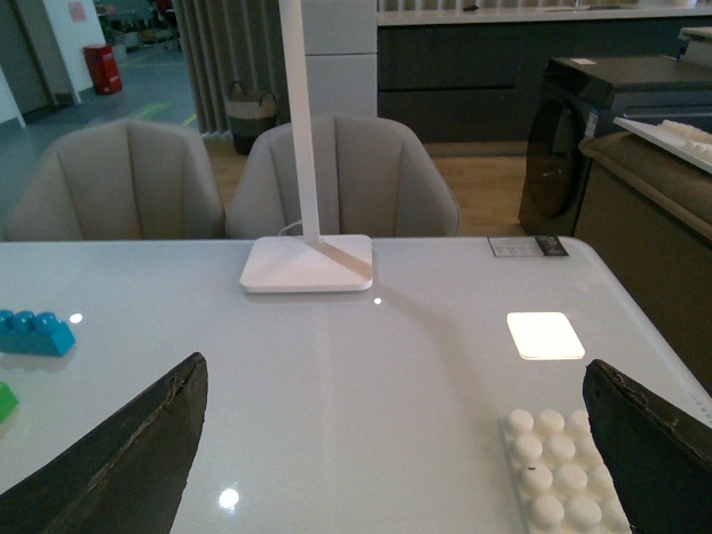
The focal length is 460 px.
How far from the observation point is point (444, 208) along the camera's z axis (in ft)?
3.291

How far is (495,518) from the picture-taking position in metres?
0.429

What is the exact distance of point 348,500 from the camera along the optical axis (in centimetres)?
45.7

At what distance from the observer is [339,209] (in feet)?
3.665

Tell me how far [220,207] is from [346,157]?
1.027ft

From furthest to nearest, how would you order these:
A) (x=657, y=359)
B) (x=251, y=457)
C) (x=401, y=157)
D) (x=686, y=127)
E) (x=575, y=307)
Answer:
(x=686, y=127) → (x=401, y=157) → (x=575, y=307) → (x=657, y=359) → (x=251, y=457)

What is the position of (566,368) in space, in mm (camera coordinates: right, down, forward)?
(280, 136, 602)

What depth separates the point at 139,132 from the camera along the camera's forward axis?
1.044m

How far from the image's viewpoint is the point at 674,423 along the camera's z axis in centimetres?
7.7

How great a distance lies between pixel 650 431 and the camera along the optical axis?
0.259ft

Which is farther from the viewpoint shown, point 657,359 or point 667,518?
point 657,359

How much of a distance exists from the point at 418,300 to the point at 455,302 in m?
0.059

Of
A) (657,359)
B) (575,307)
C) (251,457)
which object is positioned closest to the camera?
(251,457)

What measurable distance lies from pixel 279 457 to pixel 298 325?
228 mm

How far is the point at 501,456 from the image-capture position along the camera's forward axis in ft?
1.599

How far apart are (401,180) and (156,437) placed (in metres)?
1.016

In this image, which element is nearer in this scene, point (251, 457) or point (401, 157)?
point (251, 457)

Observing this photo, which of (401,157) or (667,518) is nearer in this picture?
(667,518)

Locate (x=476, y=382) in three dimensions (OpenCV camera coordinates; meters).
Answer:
(0.156, 0.149, 0.585)

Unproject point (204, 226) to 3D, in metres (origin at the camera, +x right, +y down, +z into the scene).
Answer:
(-0.340, -0.090, 1.023)

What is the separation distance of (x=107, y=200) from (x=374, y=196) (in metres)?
0.628

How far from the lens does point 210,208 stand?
1.011 m

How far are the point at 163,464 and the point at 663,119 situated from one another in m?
2.053
